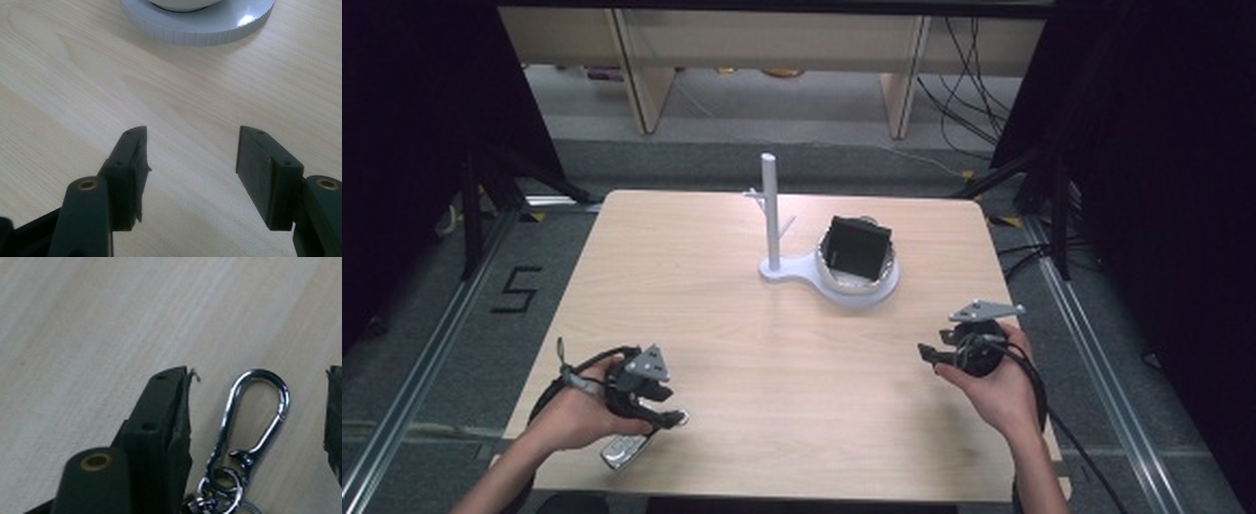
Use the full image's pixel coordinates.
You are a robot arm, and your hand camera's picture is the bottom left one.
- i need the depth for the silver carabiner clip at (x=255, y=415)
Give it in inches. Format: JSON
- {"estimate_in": 5.3}
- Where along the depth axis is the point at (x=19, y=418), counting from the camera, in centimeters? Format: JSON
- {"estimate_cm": 14.6}
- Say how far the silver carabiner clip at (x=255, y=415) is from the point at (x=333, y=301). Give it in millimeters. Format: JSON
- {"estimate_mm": 54}
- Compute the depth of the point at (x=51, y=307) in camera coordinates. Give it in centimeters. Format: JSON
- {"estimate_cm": 15.1}
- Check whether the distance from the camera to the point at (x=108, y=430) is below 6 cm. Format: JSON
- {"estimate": false}
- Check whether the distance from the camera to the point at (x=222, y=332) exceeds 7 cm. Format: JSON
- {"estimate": true}
